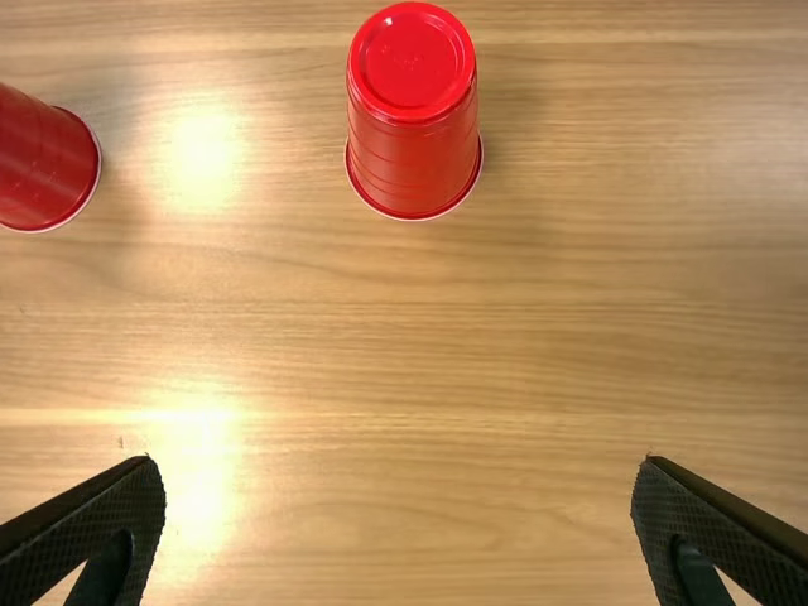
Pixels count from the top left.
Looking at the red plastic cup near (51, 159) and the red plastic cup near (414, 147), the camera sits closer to the red plastic cup near (414, 147).
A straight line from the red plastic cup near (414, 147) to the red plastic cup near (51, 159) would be 9.8 inches long.
